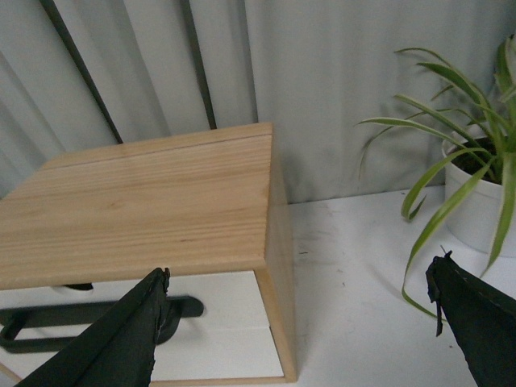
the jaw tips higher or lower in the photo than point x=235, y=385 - higher
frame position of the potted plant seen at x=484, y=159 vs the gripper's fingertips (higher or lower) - higher
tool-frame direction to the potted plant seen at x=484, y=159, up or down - down
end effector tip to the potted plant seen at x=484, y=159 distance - 445 mm
